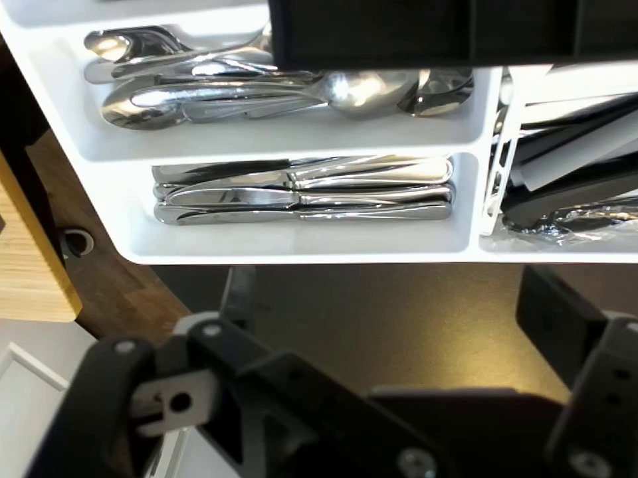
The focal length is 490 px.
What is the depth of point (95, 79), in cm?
33.5
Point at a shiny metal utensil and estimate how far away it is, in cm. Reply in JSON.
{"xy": [431, 210], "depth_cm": 37.1}
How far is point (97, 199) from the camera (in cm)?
36.4
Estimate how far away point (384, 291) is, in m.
0.459
